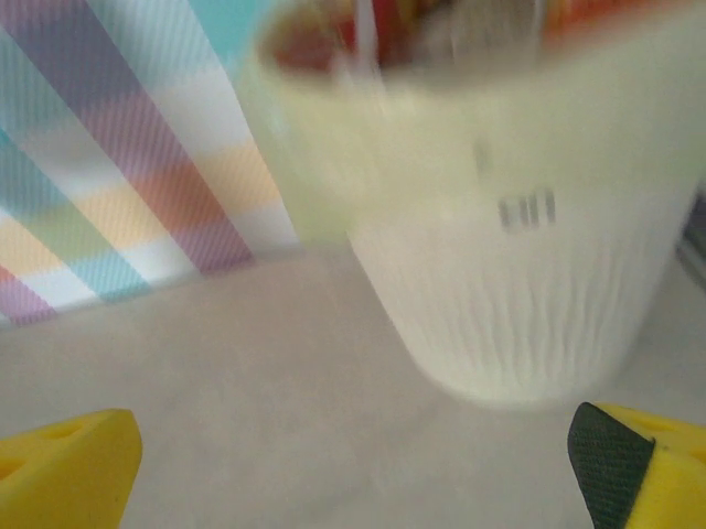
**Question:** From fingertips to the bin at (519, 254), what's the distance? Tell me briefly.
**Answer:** From the end effector fingertips to the bin at (519, 254) it is 14.8 centimeters.

